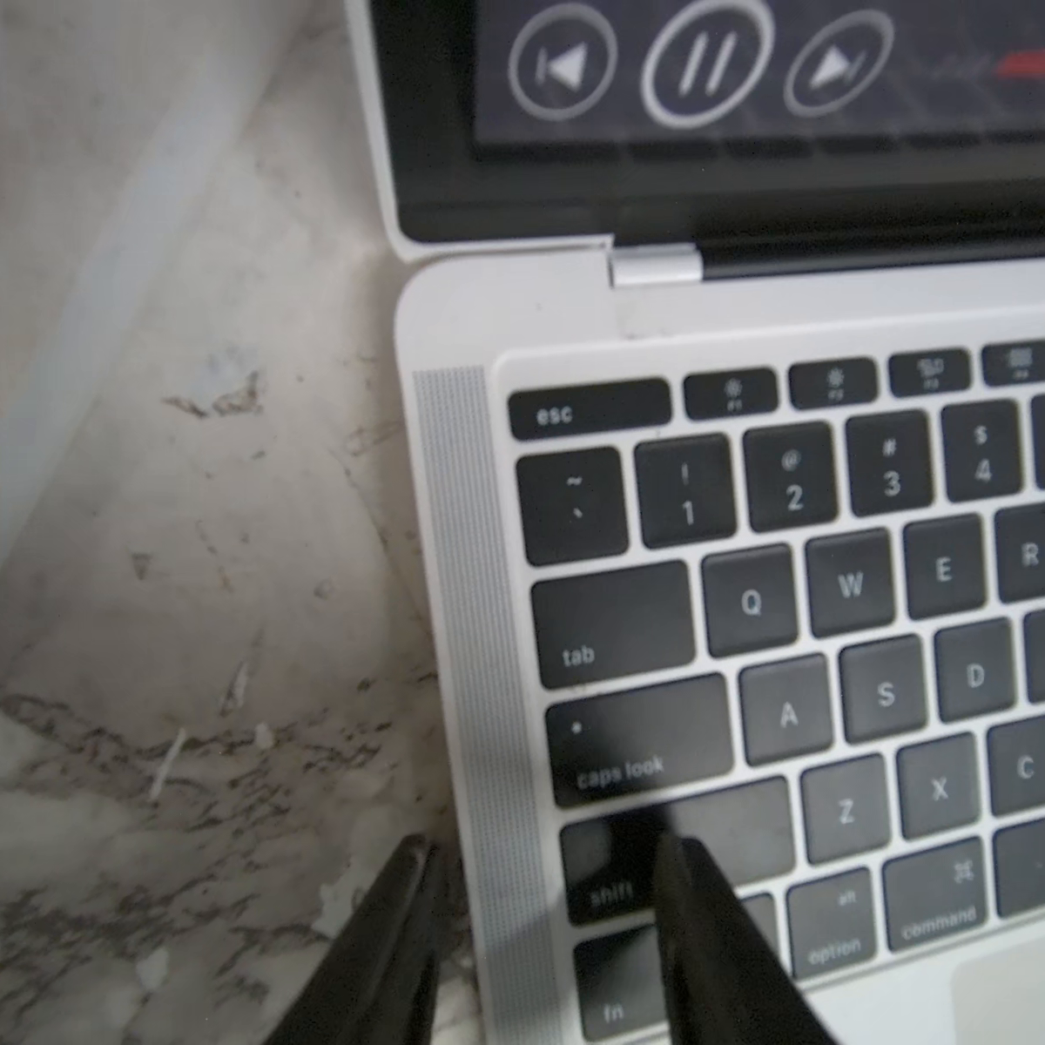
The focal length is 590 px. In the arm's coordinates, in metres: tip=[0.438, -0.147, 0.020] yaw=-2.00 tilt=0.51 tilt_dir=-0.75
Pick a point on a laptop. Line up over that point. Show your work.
Laptop: at (883, 317)
Going straight down, the gripper lands at: (546, 864)
Offset right in the picture ~ 0.059 m
Offset up in the picture ~ 0.085 m
Picture right, in the arm's axes = (cos(yaw), sin(yaw)) = (cos(-2.00), sin(-2.00)) = (-0.416, -0.909)
Picture up, in the arm's axes = (-sin(yaw), cos(yaw)) = (0.909, -0.416)
Move = offset right * picture right + offset up * picture up = 0.059 * (-0.416, -0.909) + 0.085 * (0.909, -0.416) = (0.053, -0.089) m
Target = tip + move = (0.438, -0.147) + (0.053, -0.089) = (0.491, -0.236) m
Distance to move = sqrt(0.053**2 + (-0.089)**2) = 0.104 m
Lined up to begin with (within 0.02 m)? 0.104 >= 0.02, so no
